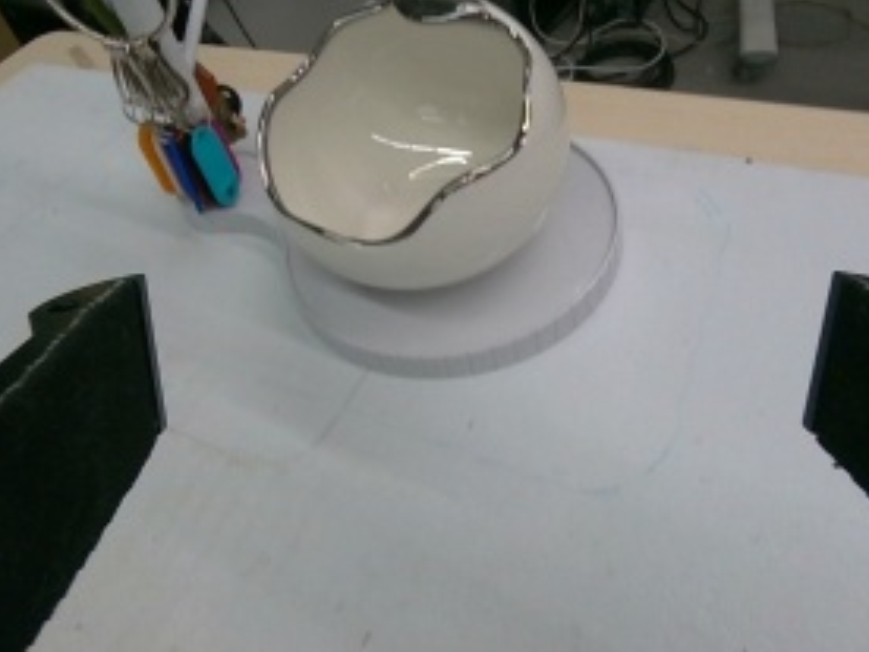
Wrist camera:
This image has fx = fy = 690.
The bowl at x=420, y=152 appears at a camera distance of 35 centimetres.
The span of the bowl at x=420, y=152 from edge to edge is 13 centimetres.
